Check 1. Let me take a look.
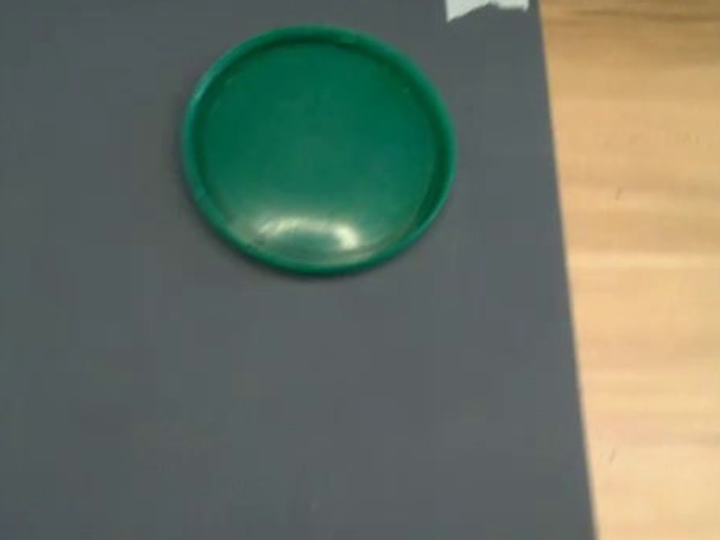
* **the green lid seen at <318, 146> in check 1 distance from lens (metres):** 0.319
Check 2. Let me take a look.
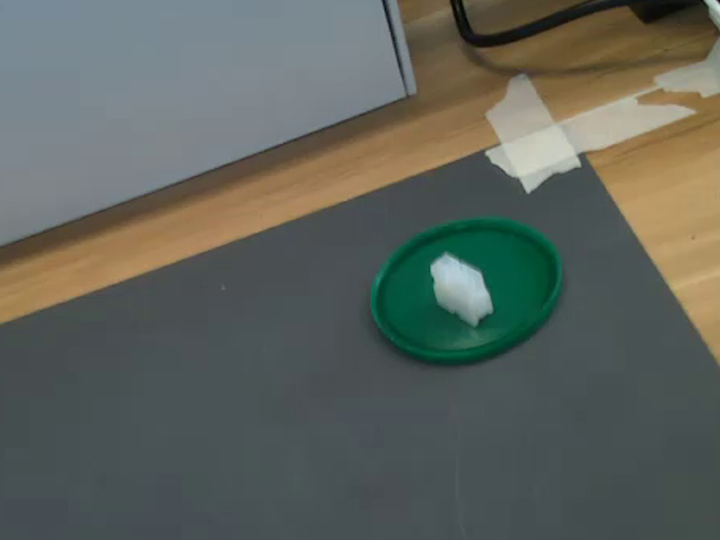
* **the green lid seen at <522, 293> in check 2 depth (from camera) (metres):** 0.435
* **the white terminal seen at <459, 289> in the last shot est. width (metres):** 0.023
